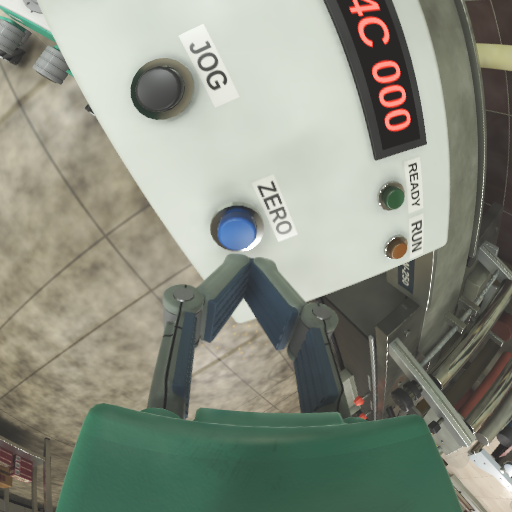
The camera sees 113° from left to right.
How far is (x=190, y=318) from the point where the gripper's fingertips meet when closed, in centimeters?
4.9

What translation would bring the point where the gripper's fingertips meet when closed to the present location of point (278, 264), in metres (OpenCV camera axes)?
(0.021, -0.008, 0.062)

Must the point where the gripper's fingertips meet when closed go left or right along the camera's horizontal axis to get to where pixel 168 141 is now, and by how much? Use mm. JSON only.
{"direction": "left", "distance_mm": 44}

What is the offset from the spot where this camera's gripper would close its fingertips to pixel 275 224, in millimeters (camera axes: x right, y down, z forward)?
(17, -34, 41)

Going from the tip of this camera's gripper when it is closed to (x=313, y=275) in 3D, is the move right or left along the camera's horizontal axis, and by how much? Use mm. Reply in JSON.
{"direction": "right", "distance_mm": 49}

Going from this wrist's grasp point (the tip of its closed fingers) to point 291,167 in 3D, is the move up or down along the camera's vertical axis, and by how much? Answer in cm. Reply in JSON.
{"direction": "up", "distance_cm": 6.5}

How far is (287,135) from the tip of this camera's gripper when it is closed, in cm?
8.4

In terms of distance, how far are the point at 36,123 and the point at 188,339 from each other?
97.0cm

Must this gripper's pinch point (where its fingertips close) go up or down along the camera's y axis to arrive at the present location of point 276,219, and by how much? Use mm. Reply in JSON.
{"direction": "up", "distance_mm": 37}

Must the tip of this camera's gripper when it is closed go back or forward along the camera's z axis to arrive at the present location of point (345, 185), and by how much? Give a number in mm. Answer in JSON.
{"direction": "forward", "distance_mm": 28}

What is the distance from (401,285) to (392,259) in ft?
0.98

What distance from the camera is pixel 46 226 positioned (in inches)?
28.47

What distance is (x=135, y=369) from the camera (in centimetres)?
116.4

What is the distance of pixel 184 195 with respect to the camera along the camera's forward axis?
0.15 m

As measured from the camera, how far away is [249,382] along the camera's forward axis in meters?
1.58

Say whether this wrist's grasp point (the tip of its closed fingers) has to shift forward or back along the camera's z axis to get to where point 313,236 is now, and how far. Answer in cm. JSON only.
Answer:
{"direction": "forward", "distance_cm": 5.0}

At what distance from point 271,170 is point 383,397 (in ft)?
2.50

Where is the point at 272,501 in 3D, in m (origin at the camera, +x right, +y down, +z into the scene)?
(0.002, 0.036, 0.026)

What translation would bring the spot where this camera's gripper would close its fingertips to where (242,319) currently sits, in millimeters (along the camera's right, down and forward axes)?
(-8, 42, 97)

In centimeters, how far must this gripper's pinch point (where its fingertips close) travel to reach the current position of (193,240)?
6.3
